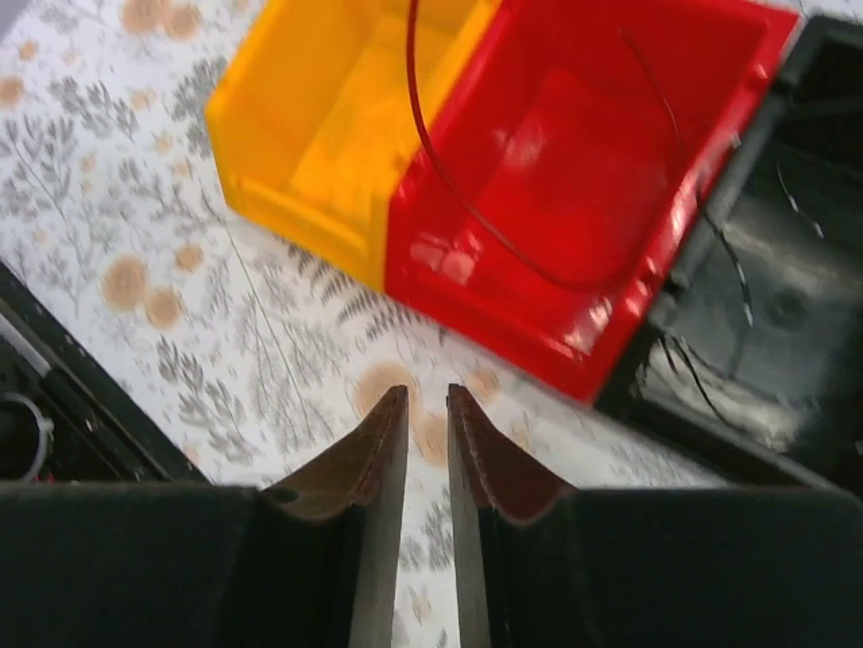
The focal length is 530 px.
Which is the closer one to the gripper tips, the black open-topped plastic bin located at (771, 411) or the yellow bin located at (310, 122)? the black open-topped plastic bin
